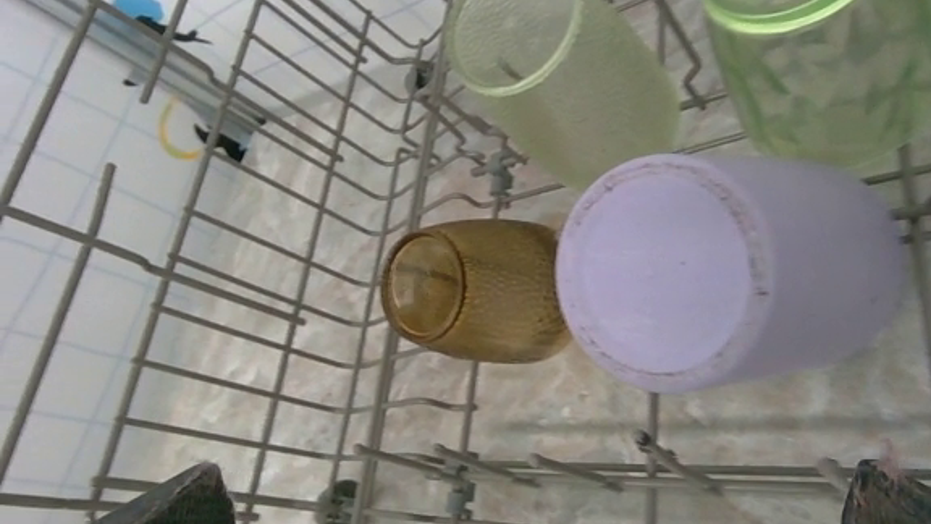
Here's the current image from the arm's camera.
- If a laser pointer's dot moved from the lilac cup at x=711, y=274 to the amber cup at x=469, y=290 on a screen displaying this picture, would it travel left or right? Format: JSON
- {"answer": "left"}
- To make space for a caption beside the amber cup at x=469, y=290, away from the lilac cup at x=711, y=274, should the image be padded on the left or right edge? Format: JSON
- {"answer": "left"}
